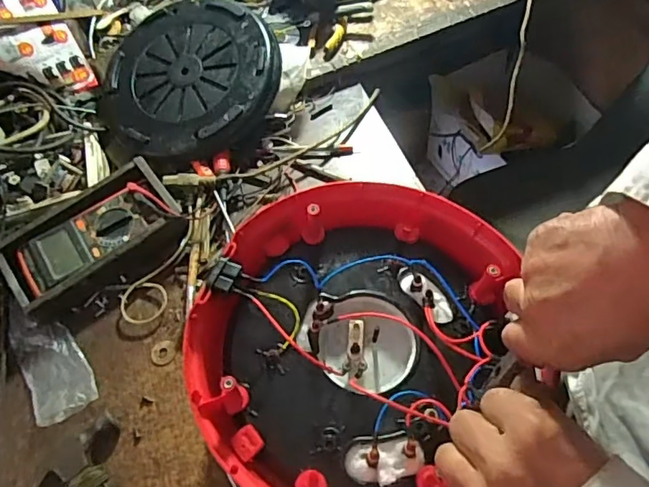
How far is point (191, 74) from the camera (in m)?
0.717
